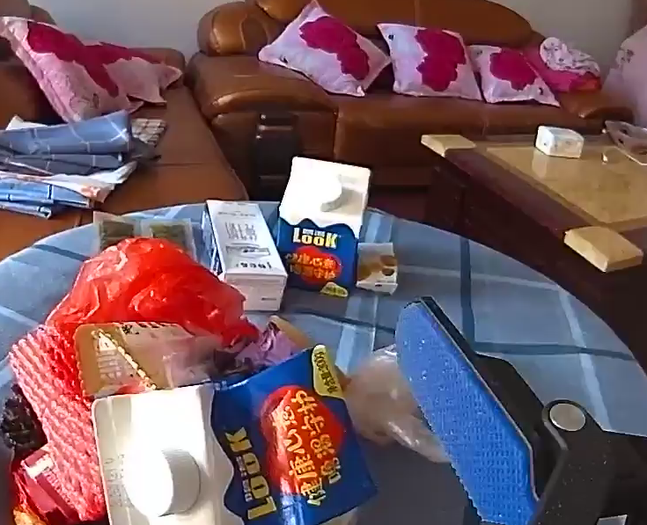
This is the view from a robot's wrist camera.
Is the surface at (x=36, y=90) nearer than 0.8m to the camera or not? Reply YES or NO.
NO
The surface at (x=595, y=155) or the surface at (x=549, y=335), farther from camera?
The surface at (x=595, y=155)
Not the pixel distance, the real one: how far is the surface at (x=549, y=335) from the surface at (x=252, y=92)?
About 1.65m
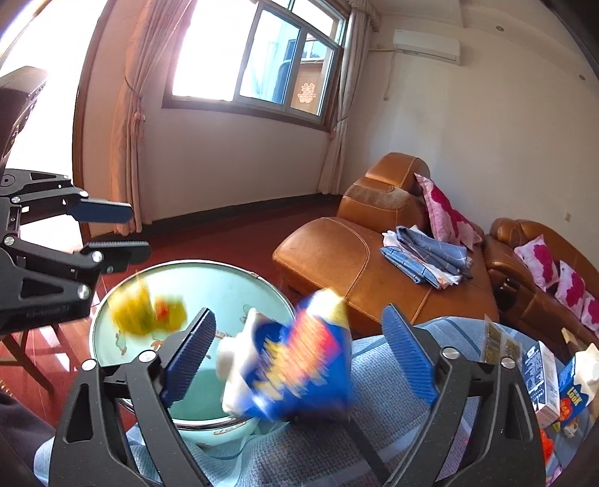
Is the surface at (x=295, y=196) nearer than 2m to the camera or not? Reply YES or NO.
NO
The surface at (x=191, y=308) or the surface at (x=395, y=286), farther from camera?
The surface at (x=395, y=286)
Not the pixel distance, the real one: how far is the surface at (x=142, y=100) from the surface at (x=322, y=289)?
About 1.33m
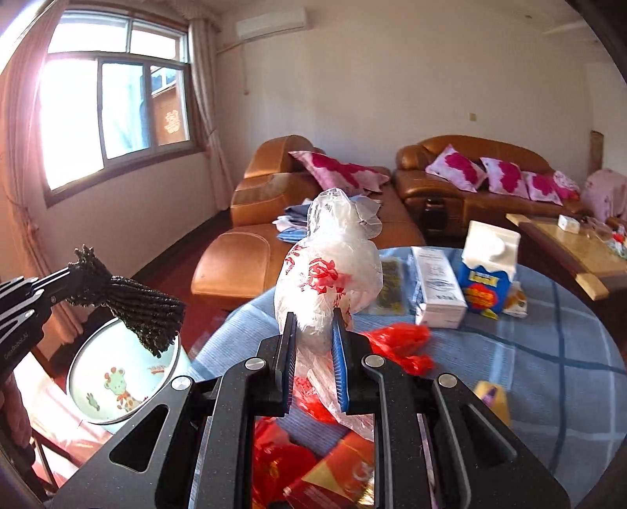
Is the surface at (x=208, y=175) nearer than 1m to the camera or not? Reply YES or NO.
NO
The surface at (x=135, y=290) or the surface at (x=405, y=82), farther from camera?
The surface at (x=405, y=82)
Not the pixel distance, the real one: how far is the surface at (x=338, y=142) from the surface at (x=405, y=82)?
About 1.04m
